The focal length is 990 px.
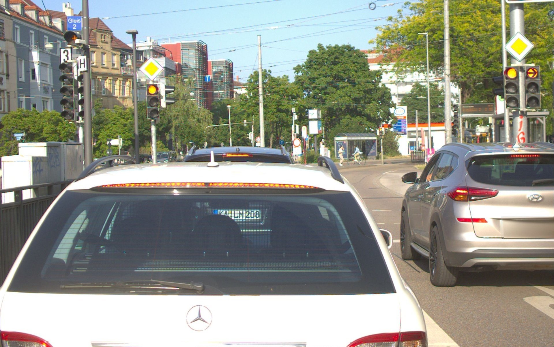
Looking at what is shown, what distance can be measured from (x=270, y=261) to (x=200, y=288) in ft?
0.91

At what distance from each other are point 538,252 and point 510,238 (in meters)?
0.32

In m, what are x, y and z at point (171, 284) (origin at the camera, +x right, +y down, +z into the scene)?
(-0.35, 0.38, 3.33)

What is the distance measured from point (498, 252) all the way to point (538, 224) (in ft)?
1.68

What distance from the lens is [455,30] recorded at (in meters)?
66.3

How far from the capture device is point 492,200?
10452 millimetres

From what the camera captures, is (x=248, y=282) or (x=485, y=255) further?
(x=485, y=255)

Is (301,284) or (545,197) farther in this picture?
(545,197)

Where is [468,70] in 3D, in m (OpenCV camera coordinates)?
(13.27, -6.74, 67.89)

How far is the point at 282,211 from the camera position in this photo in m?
3.56

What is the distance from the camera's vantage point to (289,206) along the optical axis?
368cm

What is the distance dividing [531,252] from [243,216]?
7283 mm

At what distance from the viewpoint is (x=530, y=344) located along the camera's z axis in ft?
26.5

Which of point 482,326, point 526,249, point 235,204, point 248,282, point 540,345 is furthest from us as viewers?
point 526,249

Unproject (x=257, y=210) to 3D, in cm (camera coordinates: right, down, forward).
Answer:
(-6, 14, 353)

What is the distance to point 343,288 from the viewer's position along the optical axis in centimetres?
339

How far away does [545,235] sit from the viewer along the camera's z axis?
10.5 metres

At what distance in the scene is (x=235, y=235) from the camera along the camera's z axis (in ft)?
12.0

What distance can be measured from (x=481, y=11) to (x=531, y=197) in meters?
60.4

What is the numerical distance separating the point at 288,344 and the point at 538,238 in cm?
759

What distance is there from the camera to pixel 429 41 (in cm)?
7864

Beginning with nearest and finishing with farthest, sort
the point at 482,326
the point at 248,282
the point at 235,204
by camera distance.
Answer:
the point at 235,204 → the point at 248,282 → the point at 482,326

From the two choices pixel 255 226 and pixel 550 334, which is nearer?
pixel 255 226
